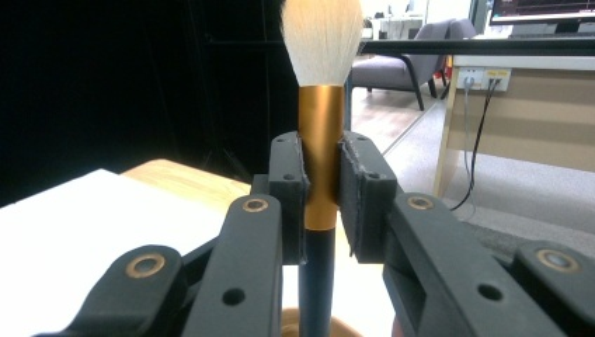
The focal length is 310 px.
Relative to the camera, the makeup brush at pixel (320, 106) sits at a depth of 0.3 feet.
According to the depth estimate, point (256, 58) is 4.3 feet from the camera.
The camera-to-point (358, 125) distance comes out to 9.1 feet.
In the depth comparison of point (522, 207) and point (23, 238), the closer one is point (23, 238).
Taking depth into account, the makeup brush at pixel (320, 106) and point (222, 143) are 4.7 feet apart.
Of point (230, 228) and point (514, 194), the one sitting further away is point (514, 194).
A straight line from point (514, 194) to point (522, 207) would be 0.4 feet long.
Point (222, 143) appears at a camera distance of 4.8 feet.
